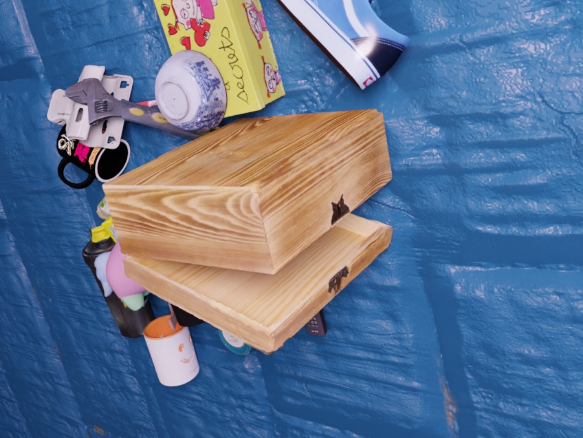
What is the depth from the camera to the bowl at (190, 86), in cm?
83.6
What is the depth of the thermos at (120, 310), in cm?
119.8
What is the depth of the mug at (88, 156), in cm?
109.2
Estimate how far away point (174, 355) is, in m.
1.136
